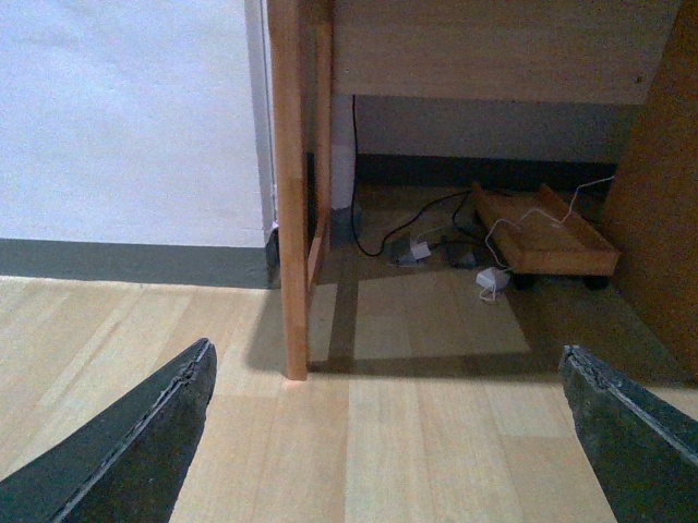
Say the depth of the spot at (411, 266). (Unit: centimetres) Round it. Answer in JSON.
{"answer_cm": 112}
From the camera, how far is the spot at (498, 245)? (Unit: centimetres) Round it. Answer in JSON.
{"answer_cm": 111}
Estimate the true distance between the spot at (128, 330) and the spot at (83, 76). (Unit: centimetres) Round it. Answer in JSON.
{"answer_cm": 50}
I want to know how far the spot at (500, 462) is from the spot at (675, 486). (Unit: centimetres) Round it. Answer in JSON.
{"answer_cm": 65}
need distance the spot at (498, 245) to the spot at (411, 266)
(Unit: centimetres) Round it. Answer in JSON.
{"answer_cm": 23}
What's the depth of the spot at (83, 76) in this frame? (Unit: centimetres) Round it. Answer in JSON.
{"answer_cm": 83}
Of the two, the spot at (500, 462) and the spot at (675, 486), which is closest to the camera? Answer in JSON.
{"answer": "spot at (675, 486)"}
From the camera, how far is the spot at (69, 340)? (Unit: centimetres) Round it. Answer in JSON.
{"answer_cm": 86}
